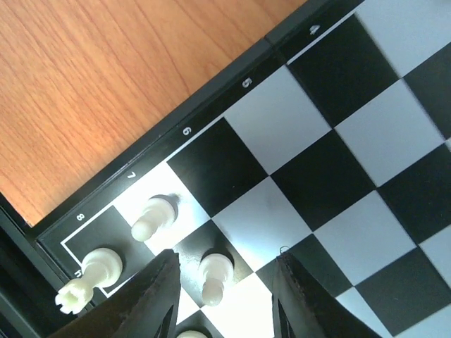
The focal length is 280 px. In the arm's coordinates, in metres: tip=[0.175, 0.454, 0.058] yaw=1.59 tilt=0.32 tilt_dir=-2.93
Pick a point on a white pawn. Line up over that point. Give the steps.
White pawn: at (213, 276)
Going straight down, the gripper lands at: (233, 237)
Gap right in the picture ≈ -0.007 m
Gap up in the picture ≈ -0.012 m
Picture right, in the arm's axes = (cos(yaw), sin(yaw)) = (cos(1.59), sin(1.59)) = (-0.019, 1.000)
Picture up, in the arm's axes = (-sin(yaw), cos(yaw)) = (-1.000, -0.019)
Move = gap right × picture right + gap up × picture up = -0.007 × (-0.019, 1.000) + (-0.012) × (-1.000, -0.019) = (0.012, -0.007) m
Target = tip + move = (0.175, 0.454) + (0.012, -0.007) = (0.187, 0.447) m
Distance to move = √(0.012² + (-0.007)²) = 0.014 m
Lined up to begin with (within 0.02 m)? 0.014 < 0.02, so yes
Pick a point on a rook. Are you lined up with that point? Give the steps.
Rook: at (88, 274)
Going straight down, the gripper lands at: (233, 237)
Gap right in the picture ≈ -0.059 m
Gap up in the picture ≈ -0.013 m
Picture right, in the arm's axes = (cos(yaw), sin(yaw)) = (cos(1.59), sin(1.59)) = (-0.019, 1.000)
Picture up, in the arm's axes = (-sin(yaw), cos(yaw)) = (-1.000, -0.019)
Move = gap right × picture right + gap up × picture up = -0.059 × (-0.019, 1.000) + (-0.013) × (-1.000, -0.019) = (0.014, -0.059) m
Target = tip + move = (0.175, 0.454) + (0.014, -0.059) = (0.189, 0.395) m
Distance to move = √(0.014² + (-0.059)²) = 0.061 m
Lined up (within 0.02 m)? 0.061 ≥ 0.02, so no
